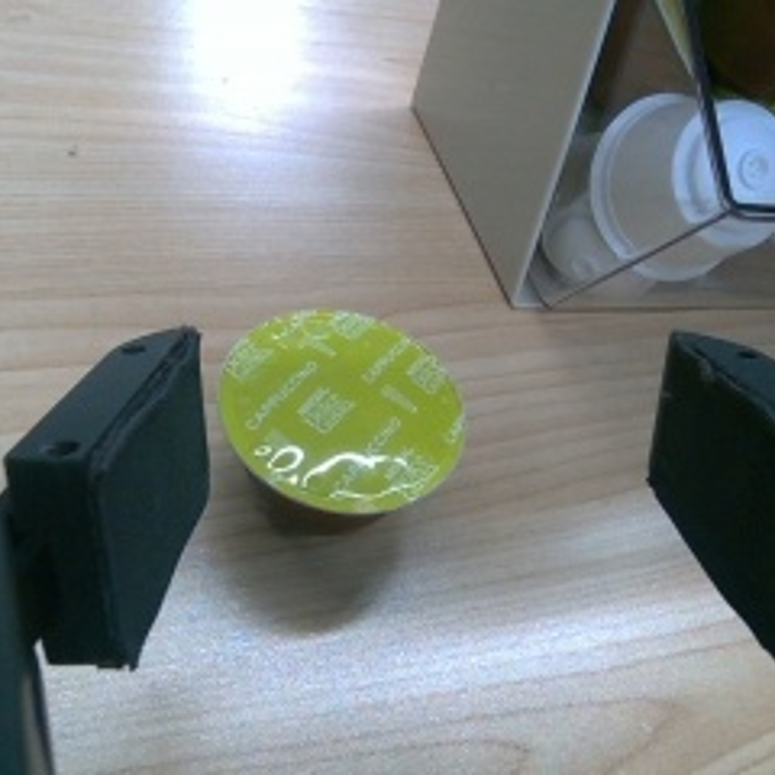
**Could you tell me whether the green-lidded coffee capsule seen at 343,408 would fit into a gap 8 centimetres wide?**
Yep

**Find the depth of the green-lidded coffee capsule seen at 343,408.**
About 15 centimetres

